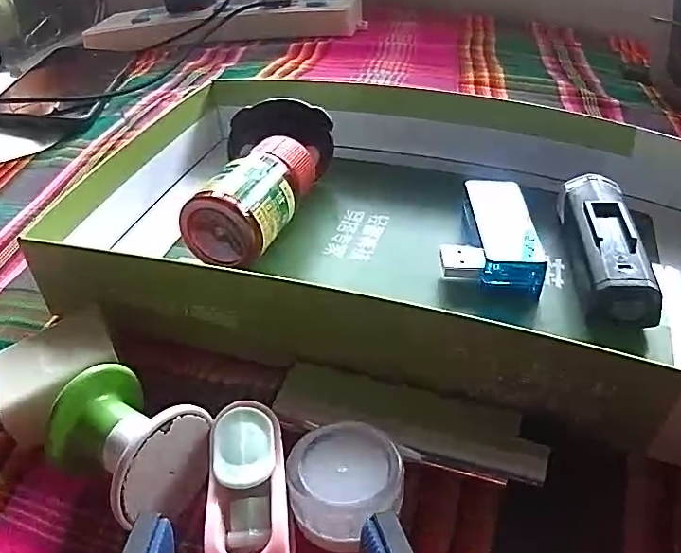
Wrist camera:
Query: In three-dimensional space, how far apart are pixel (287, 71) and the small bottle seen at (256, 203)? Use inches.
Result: Approximately 8.7 inches.
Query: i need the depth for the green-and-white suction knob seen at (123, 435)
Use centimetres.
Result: That's 12.3 centimetres.
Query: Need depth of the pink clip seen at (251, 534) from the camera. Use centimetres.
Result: 10.3 centimetres or so.
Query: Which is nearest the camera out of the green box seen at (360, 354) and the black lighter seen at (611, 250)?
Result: The green box sits closer.
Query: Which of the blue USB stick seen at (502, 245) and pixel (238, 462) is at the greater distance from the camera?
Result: The blue USB stick seen at (502, 245) is more distant.
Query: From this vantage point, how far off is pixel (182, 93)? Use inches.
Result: Around 14.0 inches.
